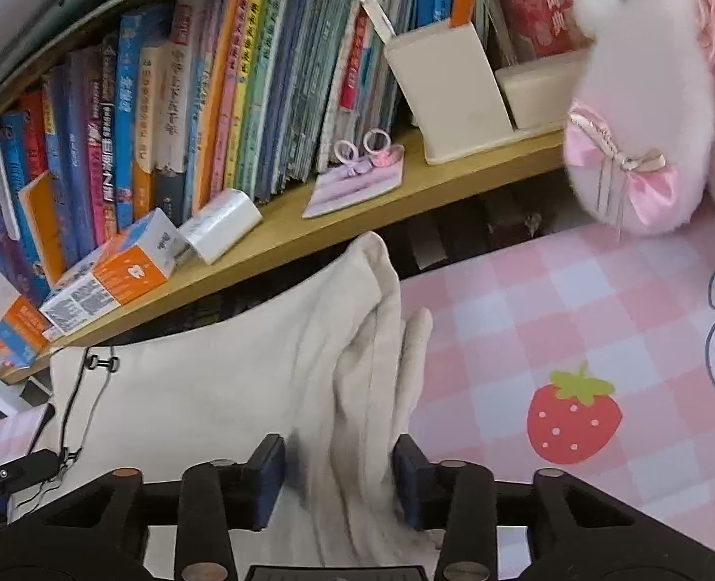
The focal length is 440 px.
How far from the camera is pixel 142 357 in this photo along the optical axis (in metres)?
0.222

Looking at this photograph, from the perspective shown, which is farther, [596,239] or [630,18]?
[596,239]

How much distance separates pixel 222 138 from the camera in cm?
29.7

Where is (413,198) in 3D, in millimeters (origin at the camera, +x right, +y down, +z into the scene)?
(31, -51, 243)

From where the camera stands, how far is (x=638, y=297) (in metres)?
0.171

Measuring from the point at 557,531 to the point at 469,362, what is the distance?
0.434 ft

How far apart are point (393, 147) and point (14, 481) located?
32.2cm

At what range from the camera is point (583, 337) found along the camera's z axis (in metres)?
0.172

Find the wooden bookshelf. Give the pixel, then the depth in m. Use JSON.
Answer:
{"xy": [409, 180], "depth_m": 0.252}

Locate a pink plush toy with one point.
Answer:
[708, 90]

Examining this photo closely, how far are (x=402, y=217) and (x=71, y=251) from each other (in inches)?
12.39

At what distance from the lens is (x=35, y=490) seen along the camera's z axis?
0.196 meters

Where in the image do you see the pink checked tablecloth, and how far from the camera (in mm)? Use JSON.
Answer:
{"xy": [559, 311], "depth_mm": 188}

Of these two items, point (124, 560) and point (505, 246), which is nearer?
point (124, 560)

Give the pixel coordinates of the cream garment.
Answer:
(231, 383)

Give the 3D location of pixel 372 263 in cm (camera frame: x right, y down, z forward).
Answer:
(0.6, -1.1, 17.8)

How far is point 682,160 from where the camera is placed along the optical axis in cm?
14.7

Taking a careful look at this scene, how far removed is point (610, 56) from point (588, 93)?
0.075 feet

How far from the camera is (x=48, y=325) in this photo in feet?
1.270

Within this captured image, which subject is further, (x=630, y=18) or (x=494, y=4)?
(x=494, y=4)

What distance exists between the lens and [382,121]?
279 millimetres
